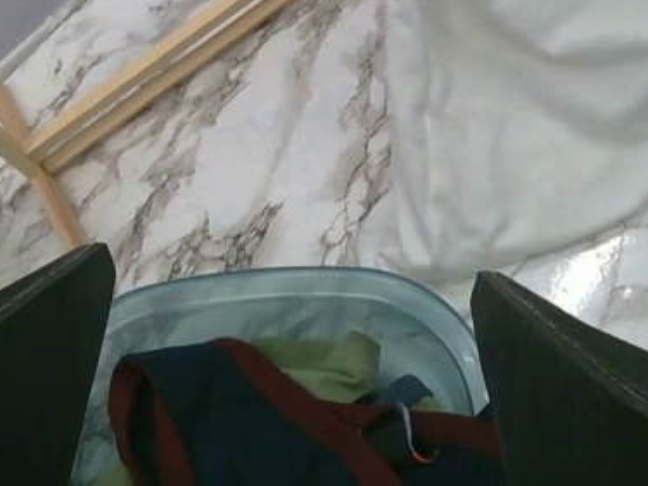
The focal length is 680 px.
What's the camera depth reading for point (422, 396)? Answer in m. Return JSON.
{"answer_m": 0.353}
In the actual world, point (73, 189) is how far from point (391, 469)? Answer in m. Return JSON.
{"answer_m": 0.355}
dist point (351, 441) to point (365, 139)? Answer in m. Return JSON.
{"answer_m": 0.226}
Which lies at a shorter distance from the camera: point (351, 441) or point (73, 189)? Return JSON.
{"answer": "point (351, 441)"}
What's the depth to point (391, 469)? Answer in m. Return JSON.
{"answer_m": 0.319}
